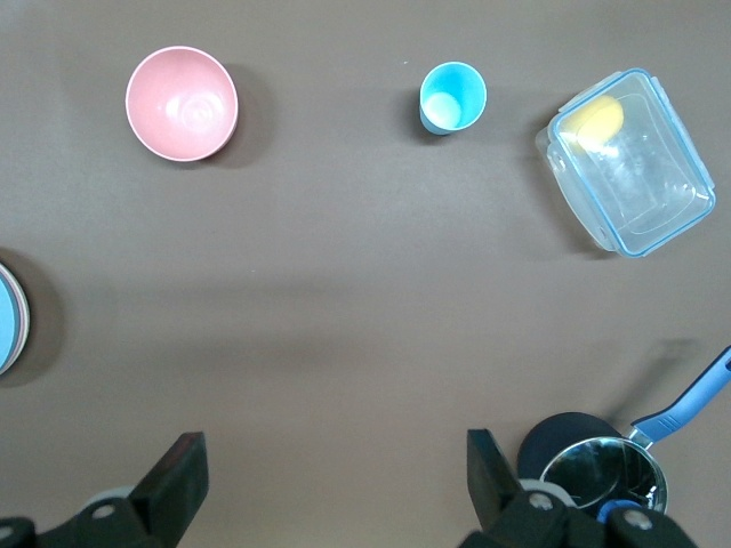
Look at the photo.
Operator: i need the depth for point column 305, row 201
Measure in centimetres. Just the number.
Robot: 59.8
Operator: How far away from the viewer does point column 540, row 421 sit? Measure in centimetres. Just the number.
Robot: 63.7
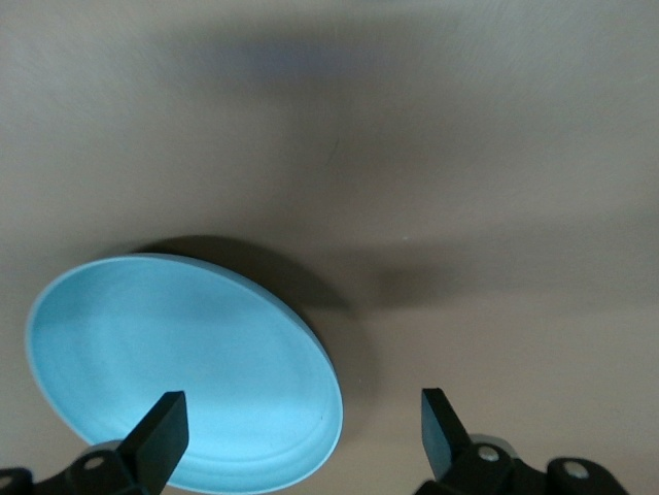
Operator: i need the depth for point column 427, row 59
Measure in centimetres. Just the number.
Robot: 16.8
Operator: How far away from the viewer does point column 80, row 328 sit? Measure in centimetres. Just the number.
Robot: 26.2
